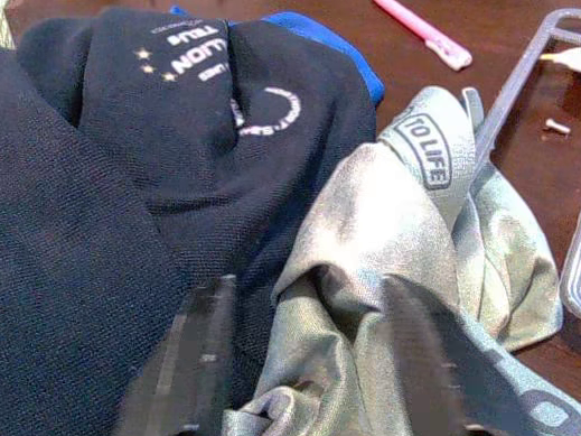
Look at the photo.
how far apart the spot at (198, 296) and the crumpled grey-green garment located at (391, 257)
About 6.1 cm
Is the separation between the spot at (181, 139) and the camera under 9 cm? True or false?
False
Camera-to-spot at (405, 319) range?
About 9.4 cm
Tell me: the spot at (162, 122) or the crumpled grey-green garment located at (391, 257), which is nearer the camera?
The crumpled grey-green garment located at (391, 257)
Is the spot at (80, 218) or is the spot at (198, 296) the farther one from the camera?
The spot at (80, 218)
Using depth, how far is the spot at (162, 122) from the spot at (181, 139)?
About 1.1 cm
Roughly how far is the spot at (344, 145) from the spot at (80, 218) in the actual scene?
About 10.4 cm
